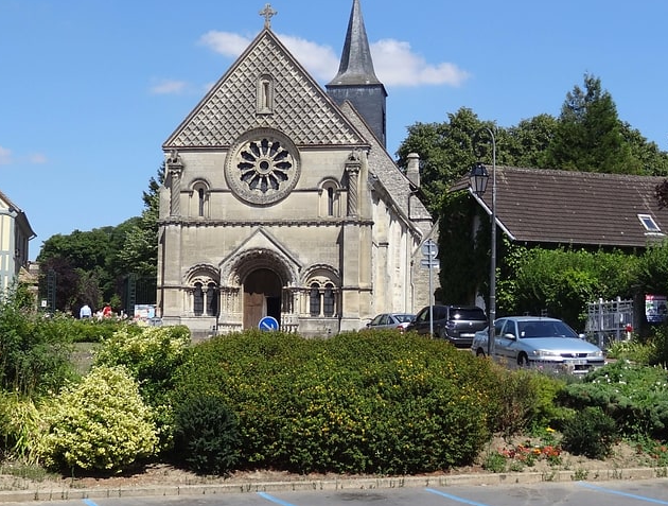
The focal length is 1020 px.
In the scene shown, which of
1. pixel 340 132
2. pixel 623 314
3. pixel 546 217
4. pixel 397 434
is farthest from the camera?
pixel 340 132

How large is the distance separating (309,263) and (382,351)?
105 feet

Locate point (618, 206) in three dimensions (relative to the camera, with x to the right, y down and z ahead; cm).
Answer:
(1113, -183, 4033)

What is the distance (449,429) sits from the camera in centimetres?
1461

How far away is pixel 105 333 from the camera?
27807mm

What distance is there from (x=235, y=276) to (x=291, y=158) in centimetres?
616

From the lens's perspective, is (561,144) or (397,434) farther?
(561,144)

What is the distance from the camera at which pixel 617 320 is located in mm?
30558

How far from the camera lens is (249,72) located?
4905cm

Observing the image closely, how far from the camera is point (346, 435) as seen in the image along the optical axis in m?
14.2

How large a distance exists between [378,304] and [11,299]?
33.7 metres

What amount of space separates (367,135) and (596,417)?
47594mm

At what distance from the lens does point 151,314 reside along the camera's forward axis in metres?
49.5

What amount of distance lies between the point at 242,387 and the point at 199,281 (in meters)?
33.9

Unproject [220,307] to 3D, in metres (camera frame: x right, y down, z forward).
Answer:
(-5.27, 2.50, 47.35)

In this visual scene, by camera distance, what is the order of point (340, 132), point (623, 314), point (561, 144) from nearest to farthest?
point (623, 314), point (340, 132), point (561, 144)

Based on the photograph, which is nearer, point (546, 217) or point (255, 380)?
point (255, 380)

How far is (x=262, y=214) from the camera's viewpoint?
158 ft

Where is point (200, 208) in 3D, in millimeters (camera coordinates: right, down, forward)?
(-6331, -2118, 48568)

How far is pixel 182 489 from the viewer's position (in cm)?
1339

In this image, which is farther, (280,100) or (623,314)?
(280,100)

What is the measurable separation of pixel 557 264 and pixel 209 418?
2266 centimetres

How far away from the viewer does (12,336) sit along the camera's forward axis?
15580 millimetres
